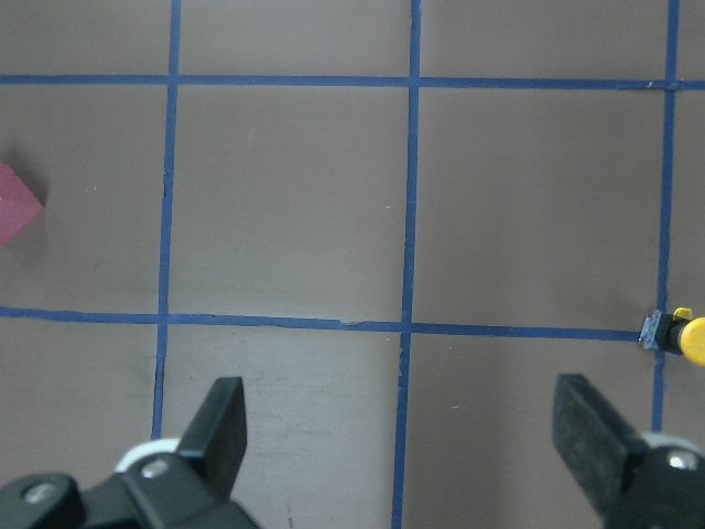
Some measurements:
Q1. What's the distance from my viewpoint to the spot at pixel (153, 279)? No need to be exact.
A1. 50 cm.

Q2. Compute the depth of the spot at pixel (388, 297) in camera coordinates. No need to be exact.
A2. 49 cm.

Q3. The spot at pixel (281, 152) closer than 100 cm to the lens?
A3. Yes.

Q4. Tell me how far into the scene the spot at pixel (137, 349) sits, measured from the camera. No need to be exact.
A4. 50 cm.

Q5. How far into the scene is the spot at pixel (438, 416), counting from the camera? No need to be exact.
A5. 49 cm.

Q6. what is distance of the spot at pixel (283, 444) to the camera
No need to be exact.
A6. 50 cm.

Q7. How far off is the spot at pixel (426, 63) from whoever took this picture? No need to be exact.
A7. 49 cm.

